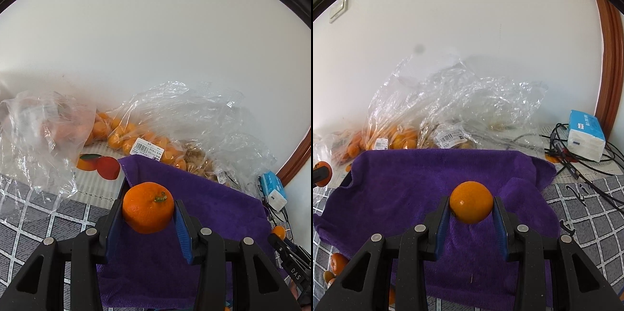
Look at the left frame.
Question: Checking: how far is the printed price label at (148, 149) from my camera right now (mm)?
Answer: 274 millimetres

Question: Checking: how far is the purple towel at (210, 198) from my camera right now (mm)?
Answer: 263 millimetres

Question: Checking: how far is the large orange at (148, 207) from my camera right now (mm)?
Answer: 98 millimetres

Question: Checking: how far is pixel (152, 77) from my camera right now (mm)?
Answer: 290 millimetres

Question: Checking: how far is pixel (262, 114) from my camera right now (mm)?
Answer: 341 millimetres

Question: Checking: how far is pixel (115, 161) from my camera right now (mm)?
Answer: 260 millimetres

